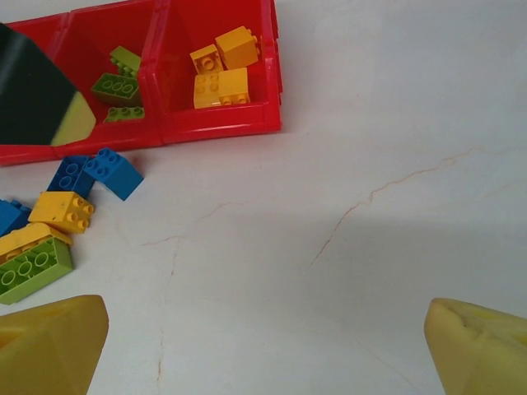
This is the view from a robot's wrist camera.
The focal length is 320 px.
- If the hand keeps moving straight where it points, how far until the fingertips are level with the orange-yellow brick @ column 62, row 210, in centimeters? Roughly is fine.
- 19 centimeters
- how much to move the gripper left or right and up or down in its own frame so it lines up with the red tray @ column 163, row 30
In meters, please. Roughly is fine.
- 0.11 meters to the left, 0.08 meters up
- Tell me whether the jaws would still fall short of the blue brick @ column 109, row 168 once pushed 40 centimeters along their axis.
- No
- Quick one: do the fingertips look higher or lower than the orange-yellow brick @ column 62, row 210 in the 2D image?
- Lower
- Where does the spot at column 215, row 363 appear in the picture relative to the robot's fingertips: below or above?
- Below
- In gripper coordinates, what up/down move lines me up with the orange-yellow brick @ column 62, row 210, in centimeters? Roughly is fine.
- 7 centimeters down
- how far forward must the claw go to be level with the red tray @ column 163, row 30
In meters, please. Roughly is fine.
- 0.30 meters
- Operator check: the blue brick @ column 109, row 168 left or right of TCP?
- Left
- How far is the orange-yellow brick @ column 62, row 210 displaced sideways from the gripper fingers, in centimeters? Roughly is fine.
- 19 centimeters to the left
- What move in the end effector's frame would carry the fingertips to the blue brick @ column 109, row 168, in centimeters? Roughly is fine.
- 15 centimeters to the left, 4 centimeters down, 22 centimeters forward
